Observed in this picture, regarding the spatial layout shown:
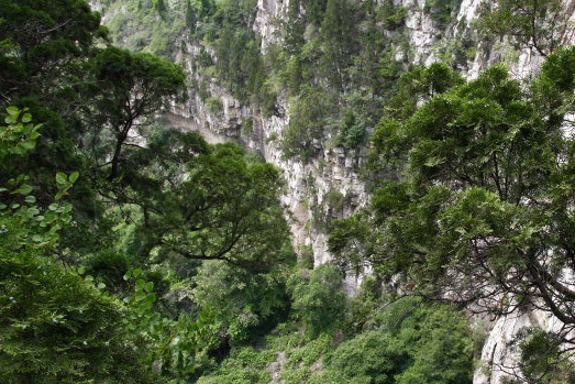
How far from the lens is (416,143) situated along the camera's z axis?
399 cm

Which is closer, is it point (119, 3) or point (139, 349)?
point (139, 349)

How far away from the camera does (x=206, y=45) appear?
160 feet

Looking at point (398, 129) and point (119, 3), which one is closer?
point (398, 129)

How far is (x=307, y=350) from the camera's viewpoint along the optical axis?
25955 mm

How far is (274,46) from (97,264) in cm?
3348

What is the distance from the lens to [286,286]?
29.7 m

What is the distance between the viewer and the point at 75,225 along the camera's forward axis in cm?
674

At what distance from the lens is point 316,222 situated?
3163 cm

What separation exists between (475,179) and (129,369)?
2656 mm

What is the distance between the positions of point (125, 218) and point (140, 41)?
171 ft

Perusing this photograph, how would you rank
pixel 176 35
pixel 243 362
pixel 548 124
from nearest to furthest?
pixel 548 124, pixel 243 362, pixel 176 35

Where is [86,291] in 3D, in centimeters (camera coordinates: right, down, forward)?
(-99, 50, 296)

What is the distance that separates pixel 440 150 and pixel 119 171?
20.7 ft

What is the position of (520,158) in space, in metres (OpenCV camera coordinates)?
(1.76, -0.25, 3.77)

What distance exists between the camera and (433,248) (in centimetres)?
360

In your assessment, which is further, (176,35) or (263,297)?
(176,35)

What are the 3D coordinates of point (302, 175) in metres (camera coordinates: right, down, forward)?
(1.19, -1.07, 34.74)

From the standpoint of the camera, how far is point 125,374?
311 cm

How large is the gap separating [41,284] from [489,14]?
17.7ft

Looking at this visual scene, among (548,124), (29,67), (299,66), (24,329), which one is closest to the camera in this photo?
(24,329)

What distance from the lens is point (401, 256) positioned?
3.86 meters

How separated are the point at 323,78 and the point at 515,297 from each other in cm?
2883
